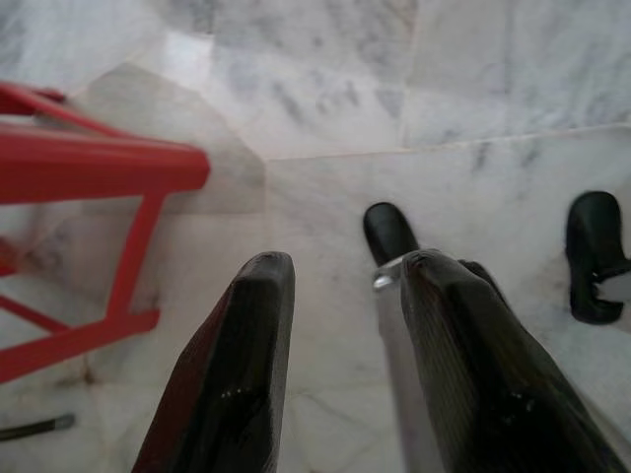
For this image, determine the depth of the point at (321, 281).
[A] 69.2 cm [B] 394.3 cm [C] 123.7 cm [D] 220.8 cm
A

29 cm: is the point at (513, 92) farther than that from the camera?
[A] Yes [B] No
A

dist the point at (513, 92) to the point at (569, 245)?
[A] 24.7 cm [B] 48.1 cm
A

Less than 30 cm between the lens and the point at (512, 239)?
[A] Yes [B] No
B

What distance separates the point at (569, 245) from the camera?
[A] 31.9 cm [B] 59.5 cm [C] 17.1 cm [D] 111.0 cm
B

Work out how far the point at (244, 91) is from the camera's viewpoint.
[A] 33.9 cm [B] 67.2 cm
B

